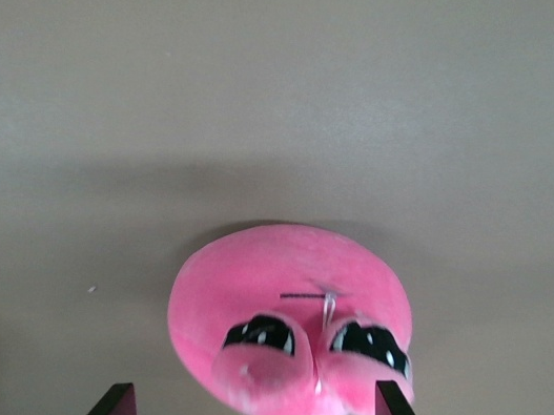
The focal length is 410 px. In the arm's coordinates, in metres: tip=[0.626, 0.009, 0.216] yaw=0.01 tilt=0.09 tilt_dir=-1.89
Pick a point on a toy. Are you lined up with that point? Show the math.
Toy: pixel (291, 318)
Going straight down, the gripper lands at: (264, 334)
Gap right in the picture ~ 0.014 m
Gap up in the picture ~ -0.002 m
Picture right, in the arm's axes = (cos(yaw), sin(yaw)) = (cos(0.01), sin(0.01)) = (1.000, 0.010)
Picture up, in the arm's axes = (-sin(yaw), cos(yaw)) = (-0.010, 1.000)
Move = gap right * picture right + gap up * picture up = 0.014 * (1.000, 0.010) + (-0.002) * (-0.010, 1.000) = (0.014, -0.002) m
Target = tip + move = (0.626, 0.009) + (0.014, -0.002) = (0.640, 0.007) m
Length of the move = sqrt(0.014**2 + (-0.002)**2) = 0.014 m
Lined up (within 0.02 m)? 0.014 < 0.02, so yes
